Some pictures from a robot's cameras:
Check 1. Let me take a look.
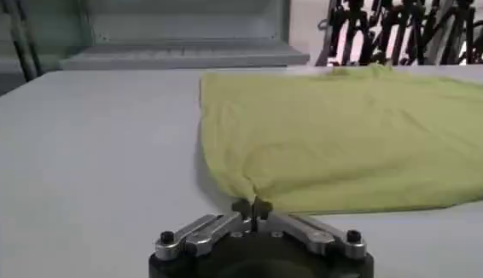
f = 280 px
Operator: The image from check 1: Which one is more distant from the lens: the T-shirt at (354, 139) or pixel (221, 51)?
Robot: Pixel (221, 51)
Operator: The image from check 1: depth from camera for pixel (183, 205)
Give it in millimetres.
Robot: About 232 millimetres
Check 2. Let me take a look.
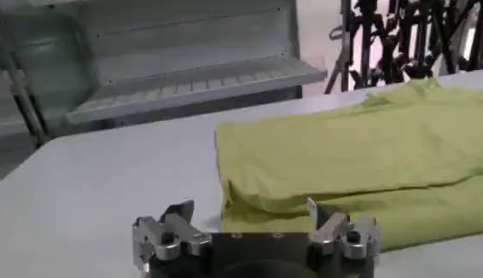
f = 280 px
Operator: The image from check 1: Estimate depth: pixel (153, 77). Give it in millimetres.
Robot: About 567 millimetres
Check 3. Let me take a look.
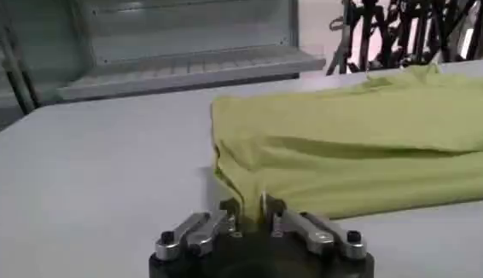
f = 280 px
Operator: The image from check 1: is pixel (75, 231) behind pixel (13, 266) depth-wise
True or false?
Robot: True
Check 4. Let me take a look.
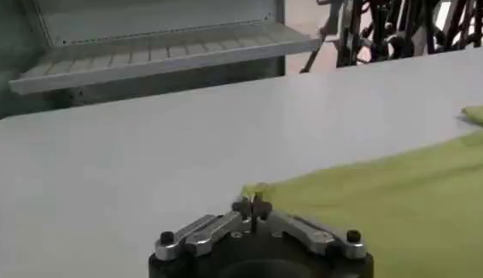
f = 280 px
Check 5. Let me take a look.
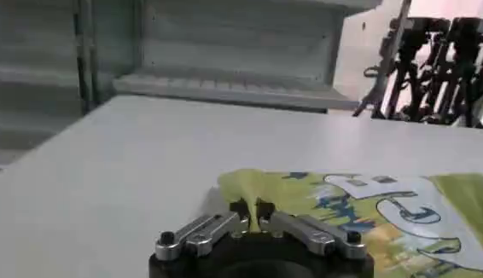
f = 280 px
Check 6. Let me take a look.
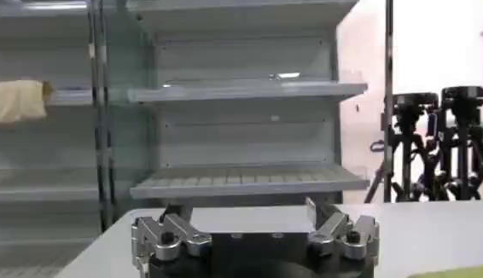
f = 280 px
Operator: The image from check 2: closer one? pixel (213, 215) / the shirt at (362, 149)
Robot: Pixel (213, 215)
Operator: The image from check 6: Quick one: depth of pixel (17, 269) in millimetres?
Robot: About 1148 millimetres
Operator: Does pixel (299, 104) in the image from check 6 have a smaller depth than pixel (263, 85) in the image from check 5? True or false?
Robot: False
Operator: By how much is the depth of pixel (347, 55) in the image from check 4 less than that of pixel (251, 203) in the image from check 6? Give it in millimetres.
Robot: 540 millimetres
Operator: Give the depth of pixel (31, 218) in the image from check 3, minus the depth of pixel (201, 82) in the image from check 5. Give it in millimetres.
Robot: -887 millimetres
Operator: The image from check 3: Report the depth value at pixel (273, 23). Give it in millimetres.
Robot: About 1261 millimetres
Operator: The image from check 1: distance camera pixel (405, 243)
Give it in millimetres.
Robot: About 202 millimetres
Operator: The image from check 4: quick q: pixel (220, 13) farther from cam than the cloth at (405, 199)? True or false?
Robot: True
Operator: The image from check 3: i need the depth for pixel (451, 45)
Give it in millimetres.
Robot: About 1293 millimetres
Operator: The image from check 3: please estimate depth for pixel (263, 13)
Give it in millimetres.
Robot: About 1236 millimetres
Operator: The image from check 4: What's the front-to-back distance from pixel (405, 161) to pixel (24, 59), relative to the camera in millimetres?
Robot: About 576 millimetres
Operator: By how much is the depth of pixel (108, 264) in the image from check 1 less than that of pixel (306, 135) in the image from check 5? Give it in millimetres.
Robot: 304 millimetres
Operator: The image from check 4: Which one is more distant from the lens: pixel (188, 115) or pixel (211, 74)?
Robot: Pixel (211, 74)
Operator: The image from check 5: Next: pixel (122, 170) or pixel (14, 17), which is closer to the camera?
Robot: Pixel (122, 170)
